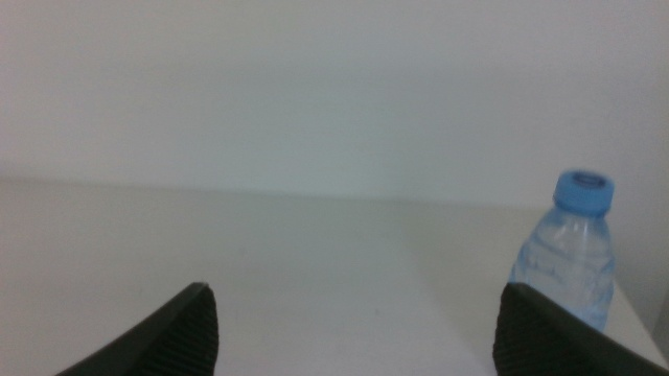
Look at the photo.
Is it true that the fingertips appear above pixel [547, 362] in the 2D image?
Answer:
yes
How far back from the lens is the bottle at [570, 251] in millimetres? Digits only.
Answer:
288
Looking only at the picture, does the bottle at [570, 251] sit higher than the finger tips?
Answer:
yes
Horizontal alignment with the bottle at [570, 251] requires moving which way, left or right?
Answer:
right
